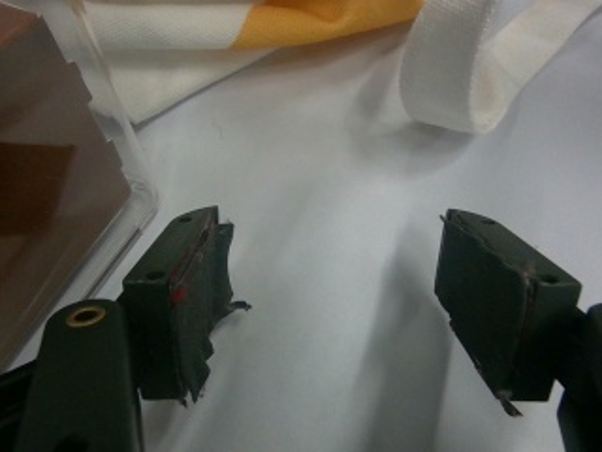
- nearest to cam (pixel (446, 185)|pixel (555, 25)): pixel (446, 185)
- camera proximity pixel (523, 130) vs pixel (91, 209): pixel (91, 209)
- camera range to pixel (354, 189) (inches): 5.1
- dist pixel (446, 185) to pixel (523, 130) (inches): 1.7
- 3D dist pixel (89, 81) to pixel (91, 209) (inches): 1.2
- pixel (518, 383) camera distance (inches): 2.8
- depth reading for pixel (89, 81) (inches): 3.4
- pixel (518, 383) to pixel (555, 25) dist (inches): 6.4
